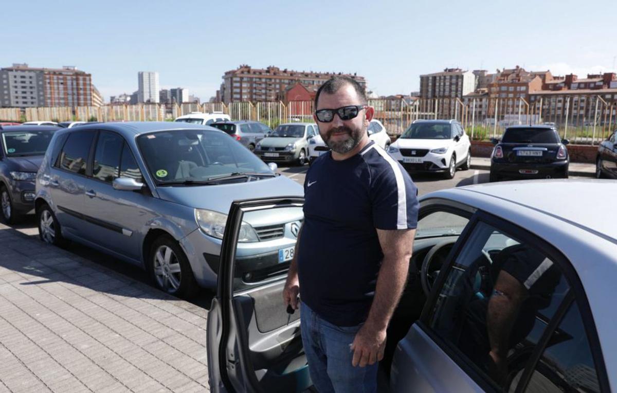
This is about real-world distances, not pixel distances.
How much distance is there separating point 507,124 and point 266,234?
1966 centimetres

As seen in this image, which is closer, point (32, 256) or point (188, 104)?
point (32, 256)

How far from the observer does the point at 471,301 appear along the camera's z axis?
72.2 inches

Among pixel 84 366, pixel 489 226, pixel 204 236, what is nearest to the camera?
pixel 489 226

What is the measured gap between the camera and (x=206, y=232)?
4.51m

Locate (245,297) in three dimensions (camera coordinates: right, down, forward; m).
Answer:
(-0.31, 0.50, 2.52)

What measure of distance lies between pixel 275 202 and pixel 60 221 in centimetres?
495

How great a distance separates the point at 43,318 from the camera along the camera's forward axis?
14.0 feet

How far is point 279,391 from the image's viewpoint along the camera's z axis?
251 centimetres

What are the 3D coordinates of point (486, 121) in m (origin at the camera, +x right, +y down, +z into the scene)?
(7.64, -3.24, 21.94)

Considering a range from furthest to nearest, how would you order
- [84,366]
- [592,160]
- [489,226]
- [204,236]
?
[592,160]
[204,236]
[84,366]
[489,226]

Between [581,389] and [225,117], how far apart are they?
25.1 m

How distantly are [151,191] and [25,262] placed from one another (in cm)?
210

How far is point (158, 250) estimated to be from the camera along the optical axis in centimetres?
496

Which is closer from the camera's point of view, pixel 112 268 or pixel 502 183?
pixel 502 183

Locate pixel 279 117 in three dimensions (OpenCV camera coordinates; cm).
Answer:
(-169, -461, 2958)

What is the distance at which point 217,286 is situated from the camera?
96.3 inches

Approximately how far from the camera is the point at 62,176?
637 cm

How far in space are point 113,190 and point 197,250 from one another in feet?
5.06

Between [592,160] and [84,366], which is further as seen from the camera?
[592,160]

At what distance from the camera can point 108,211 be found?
551 cm

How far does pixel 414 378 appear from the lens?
1.77 meters

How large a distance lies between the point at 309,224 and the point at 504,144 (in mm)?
11964
